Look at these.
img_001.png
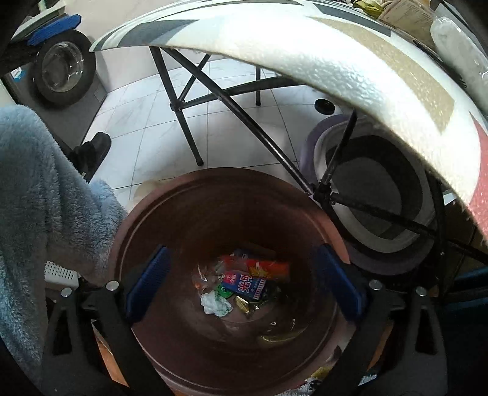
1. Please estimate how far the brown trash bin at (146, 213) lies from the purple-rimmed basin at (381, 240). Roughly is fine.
roughly 391 mm
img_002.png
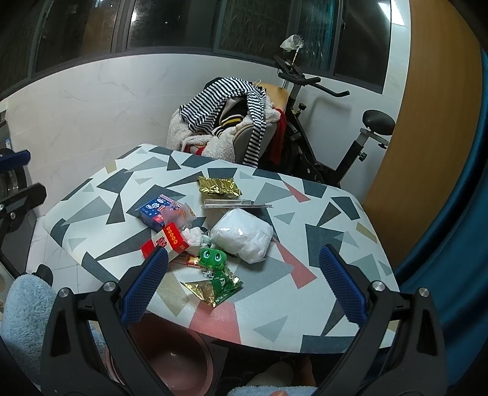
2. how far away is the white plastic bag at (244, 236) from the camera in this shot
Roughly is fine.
roughly 338 mm
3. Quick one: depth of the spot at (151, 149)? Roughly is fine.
roughly 730 mm
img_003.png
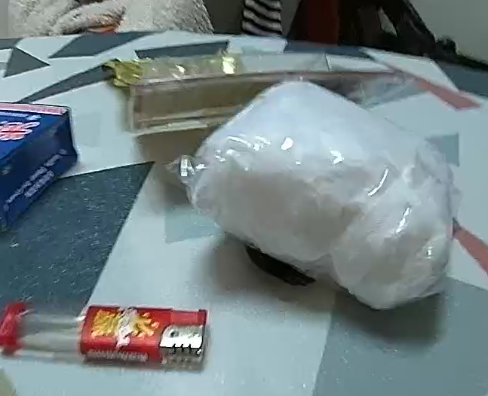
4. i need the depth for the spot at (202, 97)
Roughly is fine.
roughly 247 mm
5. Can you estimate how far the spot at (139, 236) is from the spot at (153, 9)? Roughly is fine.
roughly 575 mm
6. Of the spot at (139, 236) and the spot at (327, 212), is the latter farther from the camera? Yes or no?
no
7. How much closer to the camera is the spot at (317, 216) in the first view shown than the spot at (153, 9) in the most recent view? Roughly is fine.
514 mm
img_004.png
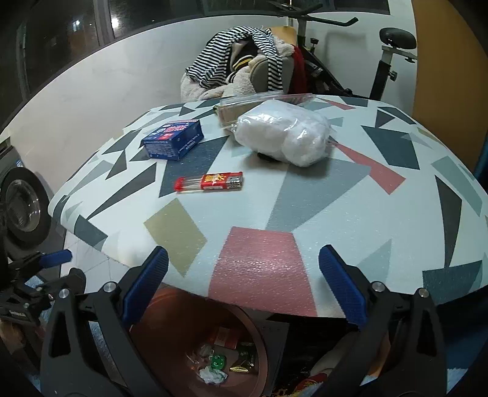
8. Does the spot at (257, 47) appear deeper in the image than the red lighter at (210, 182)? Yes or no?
yes
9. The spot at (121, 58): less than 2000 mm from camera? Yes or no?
yes
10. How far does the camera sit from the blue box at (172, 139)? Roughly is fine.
roughly 264 mm
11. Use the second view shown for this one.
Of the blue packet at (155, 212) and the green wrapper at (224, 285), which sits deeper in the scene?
the blue packet
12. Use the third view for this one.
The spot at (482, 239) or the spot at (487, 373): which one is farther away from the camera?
the spot at (482, 239)
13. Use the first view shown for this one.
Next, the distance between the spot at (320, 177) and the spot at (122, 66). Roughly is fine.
roughly 1418 mm
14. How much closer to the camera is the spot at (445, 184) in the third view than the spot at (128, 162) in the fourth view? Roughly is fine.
131 mm
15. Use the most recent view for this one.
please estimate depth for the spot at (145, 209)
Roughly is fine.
roughly 212 mm
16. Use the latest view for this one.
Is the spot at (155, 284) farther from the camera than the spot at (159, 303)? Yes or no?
no
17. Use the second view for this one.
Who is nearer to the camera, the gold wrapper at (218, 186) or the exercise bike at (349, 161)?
the gold wrapper
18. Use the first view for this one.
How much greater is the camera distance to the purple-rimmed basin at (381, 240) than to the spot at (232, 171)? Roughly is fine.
roughly 81 mm
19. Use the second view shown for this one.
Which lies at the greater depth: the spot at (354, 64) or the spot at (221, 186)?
the spot at (354, 64)
